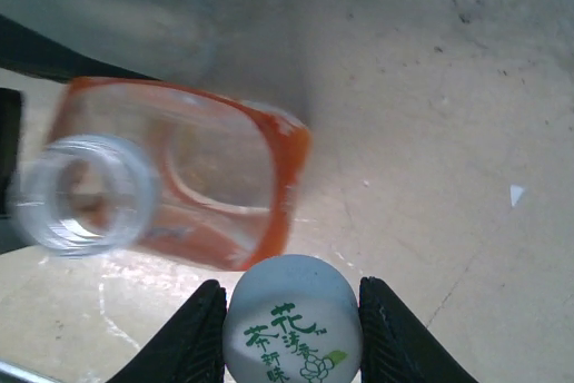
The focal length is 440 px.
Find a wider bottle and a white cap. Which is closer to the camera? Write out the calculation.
Wider bottle: pixel (174, 172), depth ~ 15.2 cm
White cap: pixel (293, 327), depth ~ 8.7 cm
Depths: 8.7 < 15.2
Answer: white cap
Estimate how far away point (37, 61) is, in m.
0.163
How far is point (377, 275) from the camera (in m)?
0.294
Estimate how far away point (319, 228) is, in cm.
29.5
